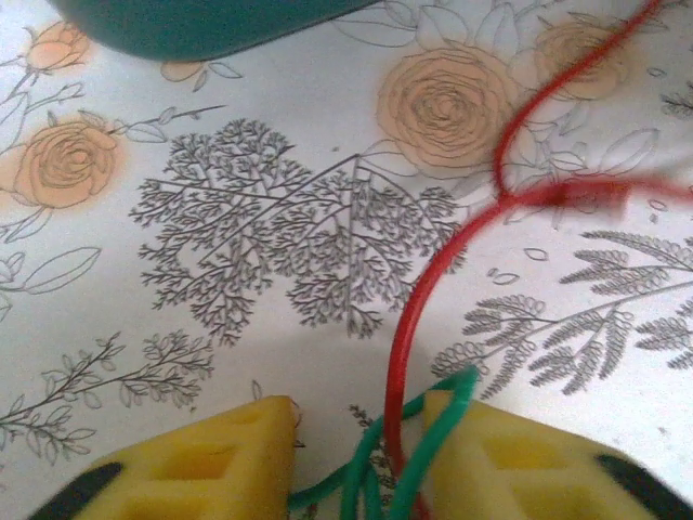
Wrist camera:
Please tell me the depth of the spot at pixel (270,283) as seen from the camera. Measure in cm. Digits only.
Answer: 10.4
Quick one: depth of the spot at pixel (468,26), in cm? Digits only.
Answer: 12.2
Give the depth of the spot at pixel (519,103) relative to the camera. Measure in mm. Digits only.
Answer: 115
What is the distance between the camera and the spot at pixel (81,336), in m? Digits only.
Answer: 0.102
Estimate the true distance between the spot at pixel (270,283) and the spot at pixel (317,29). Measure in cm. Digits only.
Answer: 7.7
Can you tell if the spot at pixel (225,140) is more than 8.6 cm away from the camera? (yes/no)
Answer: Yes
